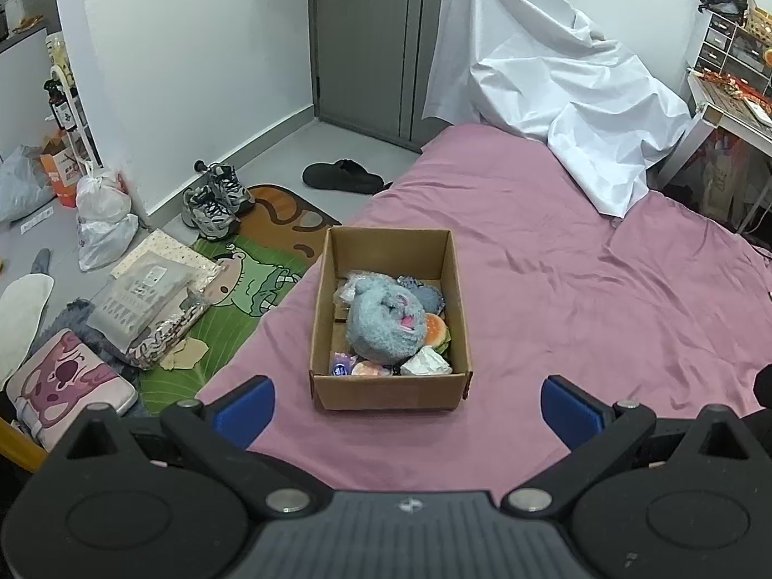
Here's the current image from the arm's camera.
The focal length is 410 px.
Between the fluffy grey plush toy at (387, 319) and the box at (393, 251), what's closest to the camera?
Should be the fluffy grey plush toy.
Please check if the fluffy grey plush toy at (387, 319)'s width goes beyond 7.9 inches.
No.
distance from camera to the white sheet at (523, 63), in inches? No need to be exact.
The camera is 32 inches from the white sheet at (523, 63).
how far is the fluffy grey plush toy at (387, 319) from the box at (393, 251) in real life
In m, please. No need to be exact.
About 0.12 metres.
